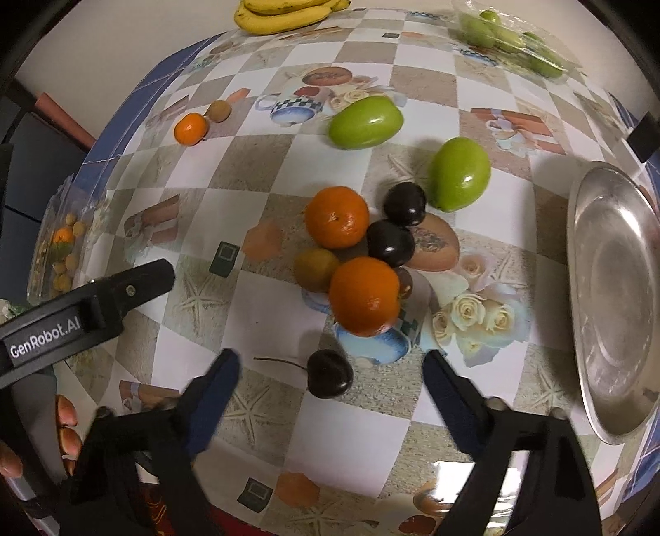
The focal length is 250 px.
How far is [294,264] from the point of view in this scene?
0.483ft

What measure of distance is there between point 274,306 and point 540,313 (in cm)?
18.1

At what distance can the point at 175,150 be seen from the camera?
221mm

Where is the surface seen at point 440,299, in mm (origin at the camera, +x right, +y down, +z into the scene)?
(67, 9, 142)

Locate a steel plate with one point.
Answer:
(614, 297)

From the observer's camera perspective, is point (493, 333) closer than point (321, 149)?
Yes

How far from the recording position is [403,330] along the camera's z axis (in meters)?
0.142

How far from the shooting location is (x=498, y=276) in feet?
0.449

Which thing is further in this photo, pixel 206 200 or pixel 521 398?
pixel 206 200

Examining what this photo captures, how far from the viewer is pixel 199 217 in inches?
7.45

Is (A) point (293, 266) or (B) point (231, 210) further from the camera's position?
(B) point (231, 210)

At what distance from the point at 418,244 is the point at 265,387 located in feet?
0.441

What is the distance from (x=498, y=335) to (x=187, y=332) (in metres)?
0.218

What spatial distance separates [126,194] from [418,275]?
0.339 metres

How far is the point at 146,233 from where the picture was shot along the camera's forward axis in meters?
0.202

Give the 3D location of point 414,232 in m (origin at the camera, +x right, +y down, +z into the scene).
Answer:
(0.055, -0.033, 0.153)

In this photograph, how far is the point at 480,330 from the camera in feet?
0.436

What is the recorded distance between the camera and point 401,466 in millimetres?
124
